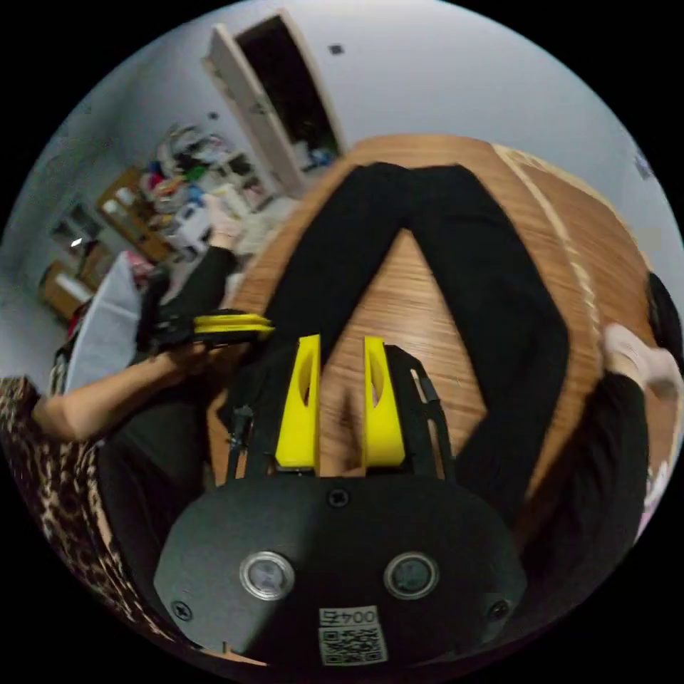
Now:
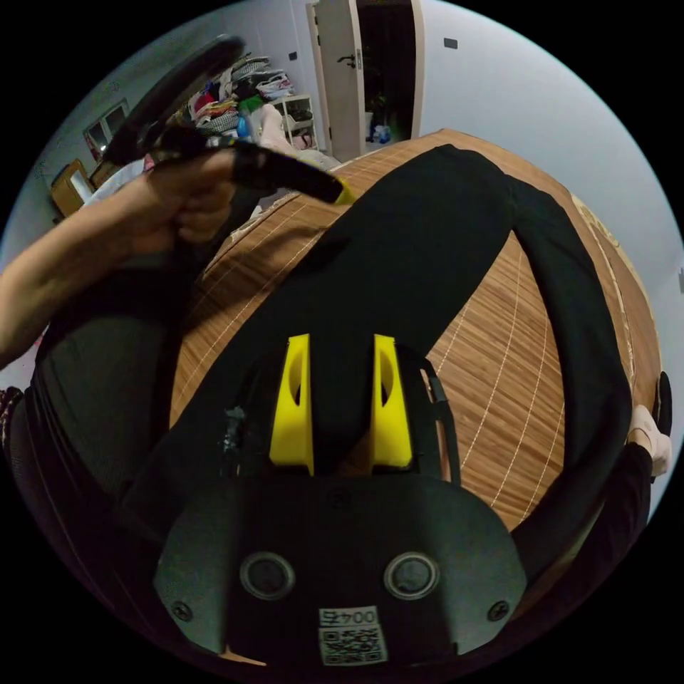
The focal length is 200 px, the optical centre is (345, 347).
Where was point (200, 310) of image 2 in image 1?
[210, 370]
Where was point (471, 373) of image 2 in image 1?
[357, 363]
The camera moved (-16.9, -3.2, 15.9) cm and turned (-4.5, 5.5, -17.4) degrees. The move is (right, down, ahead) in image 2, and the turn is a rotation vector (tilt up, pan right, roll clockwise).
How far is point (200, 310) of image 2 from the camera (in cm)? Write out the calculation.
In image 1: (210, 370)
Lens distortion: too large to triangulate
Depth: about 27.2 cm
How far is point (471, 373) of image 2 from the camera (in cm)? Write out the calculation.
In image 1: (357, 363)
Lens distortion: too large to triangulate
Depth: about 21.2 cm
